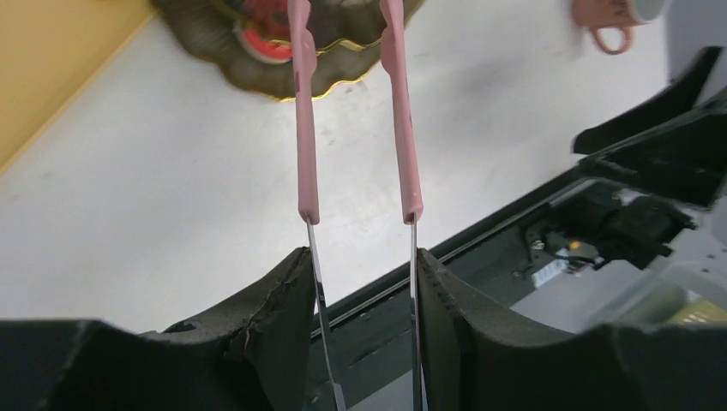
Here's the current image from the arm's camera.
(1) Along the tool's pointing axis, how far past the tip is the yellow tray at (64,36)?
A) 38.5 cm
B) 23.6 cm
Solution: B
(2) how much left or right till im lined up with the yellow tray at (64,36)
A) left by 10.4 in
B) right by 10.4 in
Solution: A
